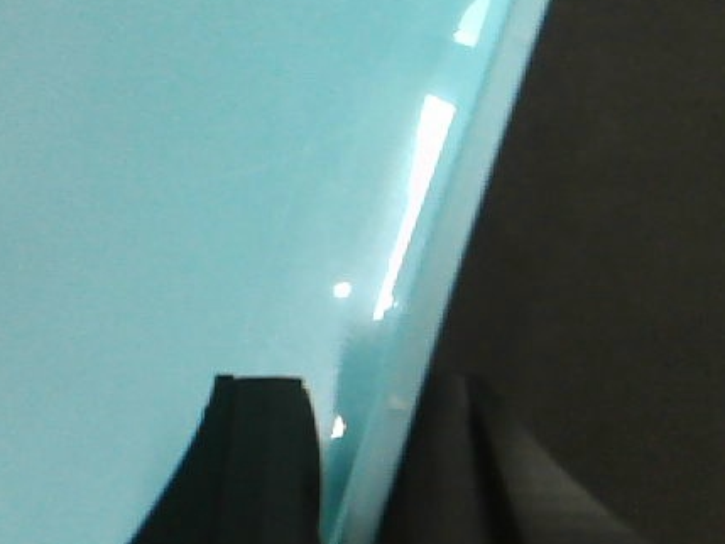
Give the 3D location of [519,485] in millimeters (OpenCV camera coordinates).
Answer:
(16, 22, 88)

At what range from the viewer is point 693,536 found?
454 mm

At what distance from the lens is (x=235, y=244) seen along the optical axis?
0.20 meters

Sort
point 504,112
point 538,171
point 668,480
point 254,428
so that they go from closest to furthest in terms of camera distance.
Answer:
point 254,428 < point 504,112 < point 668,480 < point 538,171

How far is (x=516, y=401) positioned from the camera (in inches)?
19.90

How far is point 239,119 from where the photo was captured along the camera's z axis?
0.681 feet

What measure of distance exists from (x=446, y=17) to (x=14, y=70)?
11.1cm

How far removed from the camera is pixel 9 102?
209 mm

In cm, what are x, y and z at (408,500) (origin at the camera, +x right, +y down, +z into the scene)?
(0.5, 2.4, 9.2)

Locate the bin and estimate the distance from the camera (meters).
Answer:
(56,166), 0.206 meters

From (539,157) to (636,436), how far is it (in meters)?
0.22

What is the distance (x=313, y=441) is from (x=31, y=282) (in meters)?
0.13

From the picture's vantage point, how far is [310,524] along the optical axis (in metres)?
0.08

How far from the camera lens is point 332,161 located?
0.672 feet

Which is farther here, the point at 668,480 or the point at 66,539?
the point at 668,480

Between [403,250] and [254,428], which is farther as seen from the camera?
[403,250]

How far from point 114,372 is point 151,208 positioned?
0.04 m

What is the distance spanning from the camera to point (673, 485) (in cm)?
47.0
